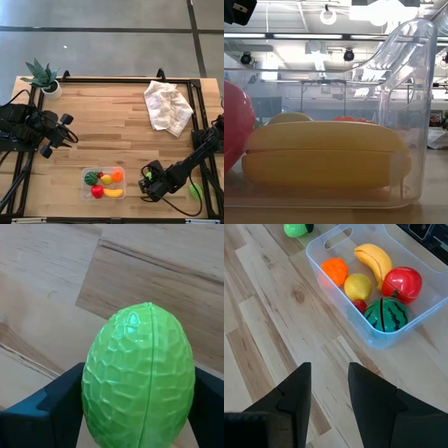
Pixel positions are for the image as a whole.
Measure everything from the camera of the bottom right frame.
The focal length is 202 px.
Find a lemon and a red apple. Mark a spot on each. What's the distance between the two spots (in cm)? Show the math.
Lemon: at (357, 286), depth ≈ 31.3 cm
Red apple: at (402, 284), depth ≈ 29.7 cm
Difference across the image ≈ 6.3 cm
Depth difference = 31.3 - 29.7 = 1.6 cm
Straight-line distance = sqrt(difference across the image^2 + depth difference^2) = sqrt(6.3^2 + 1.6^2) = 6.5 cm
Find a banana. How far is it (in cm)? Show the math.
Position in the image: (374, 260)
Edges: (369, 267), (388, 255)
Span in pixels = sqrt((388 - 369)^2 + (267 - 255)^2) = 22 px
Actual span ≈ 3.5 cm
Distance from the camera = focal length * actual span / span in pixels = 202 * 3.5 / 22 = 32.1 cm
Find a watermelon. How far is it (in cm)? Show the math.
Position in the image: (387, 315)
Edges: (373, 300), (400, 328)
Span in pixels = sqrt((400 - 373)^2 + (328 - 300)^2) = 39 px
Actual span ≈ 5.4 cm
Distance from the camera = focal length * actual span / span in pixels = 202 * 5.4 / 39 = 28.0 cm
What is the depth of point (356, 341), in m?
0.32
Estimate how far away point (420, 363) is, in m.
0.29
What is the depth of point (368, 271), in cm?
36.5
